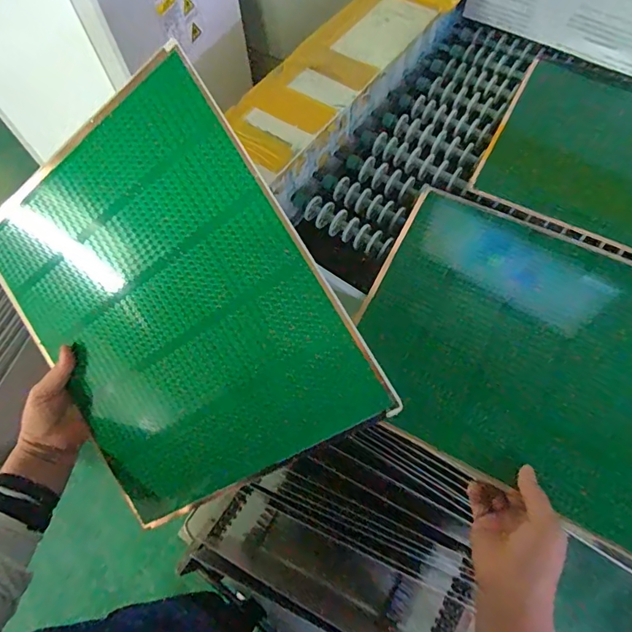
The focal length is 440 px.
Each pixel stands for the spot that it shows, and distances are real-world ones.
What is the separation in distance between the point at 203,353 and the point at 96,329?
0.438ft

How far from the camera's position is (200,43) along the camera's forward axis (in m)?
0.84

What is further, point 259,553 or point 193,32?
point 259,553

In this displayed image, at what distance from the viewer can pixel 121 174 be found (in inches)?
16.72

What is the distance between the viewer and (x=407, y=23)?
699 mm

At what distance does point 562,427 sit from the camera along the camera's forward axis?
55.9cm

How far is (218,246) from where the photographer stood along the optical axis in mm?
415

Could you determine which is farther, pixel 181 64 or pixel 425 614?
pixel 425 614

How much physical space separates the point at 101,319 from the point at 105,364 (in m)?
0.05

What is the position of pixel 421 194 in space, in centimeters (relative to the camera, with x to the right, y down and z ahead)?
(15.3, -18.0, 63.3)

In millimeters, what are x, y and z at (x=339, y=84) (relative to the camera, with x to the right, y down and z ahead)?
(33, -346, 632)

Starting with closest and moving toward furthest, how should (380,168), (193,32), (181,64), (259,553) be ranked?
(181,64)
(380,168)
(193,32)
(259,553)

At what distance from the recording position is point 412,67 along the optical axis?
75.7 centimetres

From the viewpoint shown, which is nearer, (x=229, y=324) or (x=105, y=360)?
(x=229, y=324)

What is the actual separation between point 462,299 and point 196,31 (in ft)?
2.36

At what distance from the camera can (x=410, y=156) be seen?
680mm

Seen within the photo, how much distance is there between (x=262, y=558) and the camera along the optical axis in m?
0.90

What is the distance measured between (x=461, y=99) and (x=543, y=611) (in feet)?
2.30

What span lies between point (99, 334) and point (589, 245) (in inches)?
24.60

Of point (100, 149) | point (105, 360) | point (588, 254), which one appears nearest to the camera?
point (100, 149)

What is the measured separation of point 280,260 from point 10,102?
107.2cm

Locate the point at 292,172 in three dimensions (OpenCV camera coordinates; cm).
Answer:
(-3.5, -21.2, 62.3)

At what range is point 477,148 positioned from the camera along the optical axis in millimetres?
679
